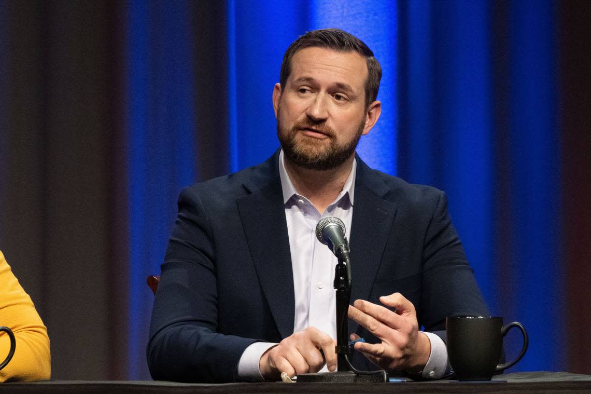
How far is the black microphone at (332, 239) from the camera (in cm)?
850.9
